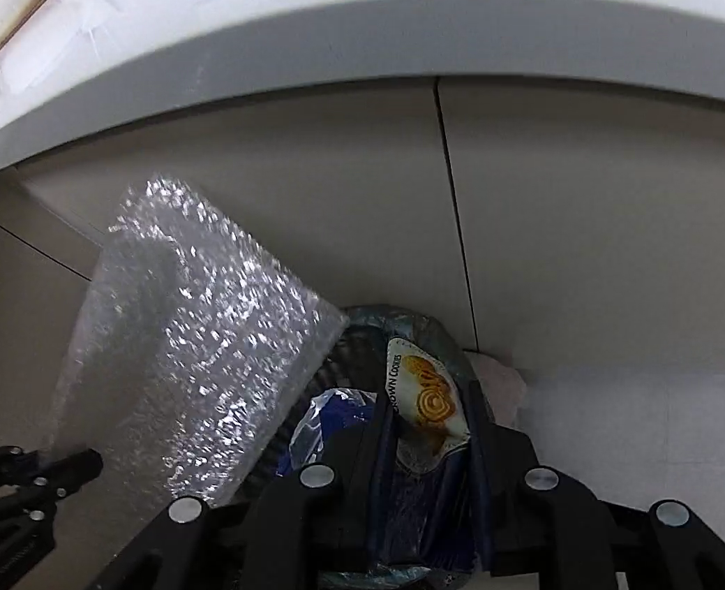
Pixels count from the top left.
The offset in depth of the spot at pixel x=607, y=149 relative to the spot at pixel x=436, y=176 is -6 cm.
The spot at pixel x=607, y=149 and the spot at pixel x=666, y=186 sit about 5 cm from each other.
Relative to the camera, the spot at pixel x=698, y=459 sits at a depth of 64 cm.
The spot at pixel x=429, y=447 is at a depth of 10 cm.
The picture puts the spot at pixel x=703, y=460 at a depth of 63 cm.
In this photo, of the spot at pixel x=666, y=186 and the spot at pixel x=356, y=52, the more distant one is the spot at pixel x=666, y=186.
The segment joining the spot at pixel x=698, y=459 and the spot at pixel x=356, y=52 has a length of 95 cm.
